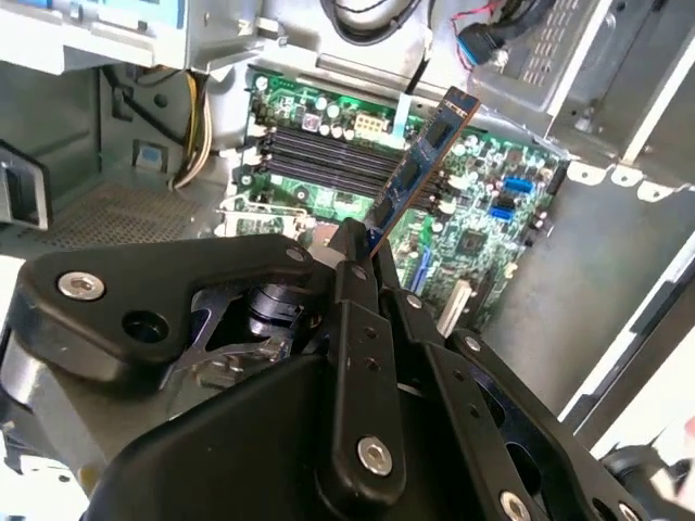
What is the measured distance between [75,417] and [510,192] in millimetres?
335

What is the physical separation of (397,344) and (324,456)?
0.048 m

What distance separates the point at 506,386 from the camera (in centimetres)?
10.3

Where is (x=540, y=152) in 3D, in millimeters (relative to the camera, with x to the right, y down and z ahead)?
(148, -82, 326)

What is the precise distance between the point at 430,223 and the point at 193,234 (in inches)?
7.31

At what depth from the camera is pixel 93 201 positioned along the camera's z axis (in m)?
0.273

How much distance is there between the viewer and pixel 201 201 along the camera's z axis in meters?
0.312

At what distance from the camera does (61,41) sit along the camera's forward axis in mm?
154

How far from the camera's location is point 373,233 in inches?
5.92

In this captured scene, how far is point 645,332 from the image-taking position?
216 mm

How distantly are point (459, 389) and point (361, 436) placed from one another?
3.0 centimetres

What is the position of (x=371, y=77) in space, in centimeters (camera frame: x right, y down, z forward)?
(1.8, -13.3, 31.3)

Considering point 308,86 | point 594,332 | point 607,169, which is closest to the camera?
point 607,169

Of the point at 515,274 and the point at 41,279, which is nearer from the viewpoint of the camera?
the point at 41,279

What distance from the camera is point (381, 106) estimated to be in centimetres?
30.8

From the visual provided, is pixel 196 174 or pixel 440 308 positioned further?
pixel 440 308

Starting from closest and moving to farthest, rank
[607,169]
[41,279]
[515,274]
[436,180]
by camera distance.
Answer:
[41,279] → [607,169] → [436,180] → [515,274]

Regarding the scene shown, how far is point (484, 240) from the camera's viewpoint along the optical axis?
361 millimetres

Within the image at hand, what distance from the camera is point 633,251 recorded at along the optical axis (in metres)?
0.255

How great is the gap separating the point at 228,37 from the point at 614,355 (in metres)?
0.259

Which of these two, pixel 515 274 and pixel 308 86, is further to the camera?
pixel 515 274

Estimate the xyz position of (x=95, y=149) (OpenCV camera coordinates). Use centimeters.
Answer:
(-19.2, -8.4, 32.4)

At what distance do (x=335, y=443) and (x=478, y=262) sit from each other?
331 millimetres
